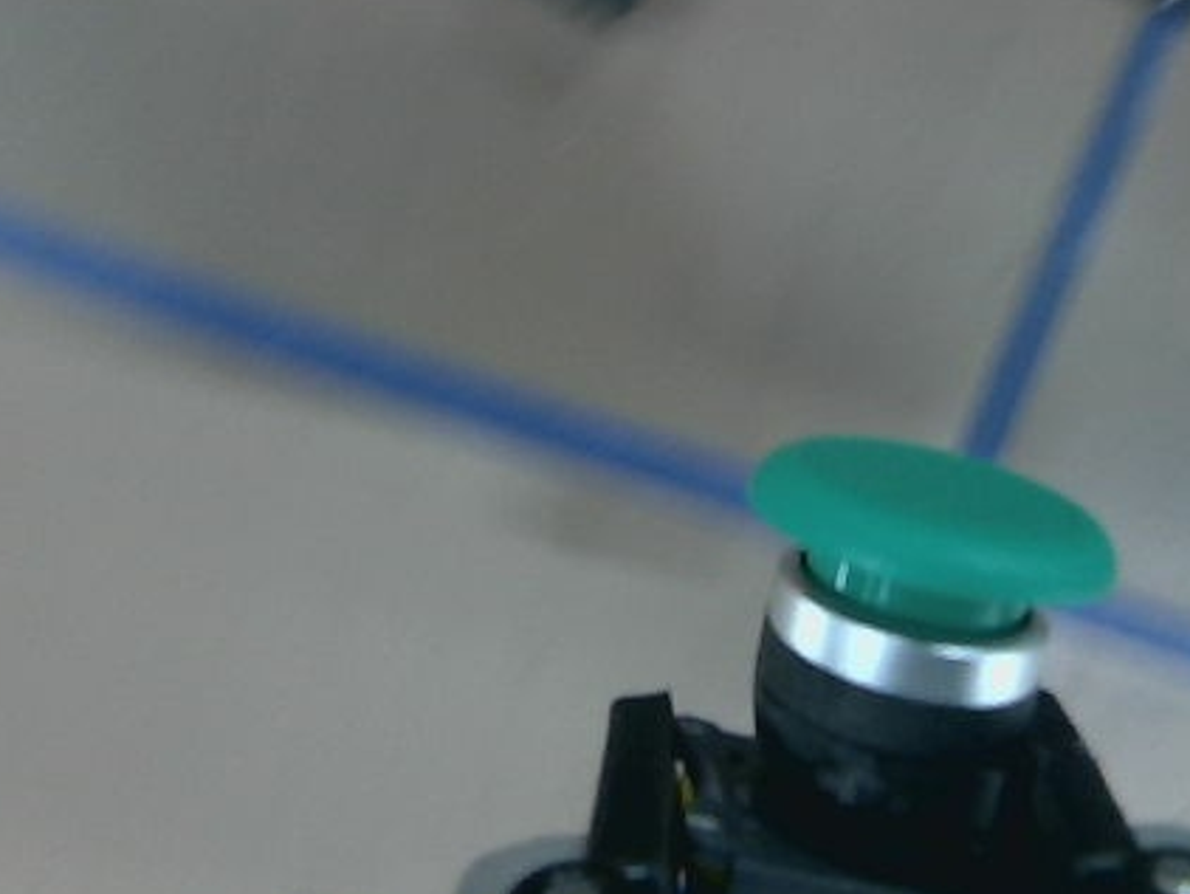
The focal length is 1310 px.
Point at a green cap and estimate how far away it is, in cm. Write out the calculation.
Pixel: (931, 540)
Edges: (753, 502), (1111, 582)
Apparent size = sqrt((1111 - 753)**2 + (582 - 502)**2) = 367 px
Actual size ~ 4.0 cm
Distance from the camera = focal length * actual size / apparent size = 1310 * 4.0 / 367 = 14.3 cm
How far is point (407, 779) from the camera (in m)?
0.268
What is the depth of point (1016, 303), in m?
0.268
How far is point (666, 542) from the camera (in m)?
0.266
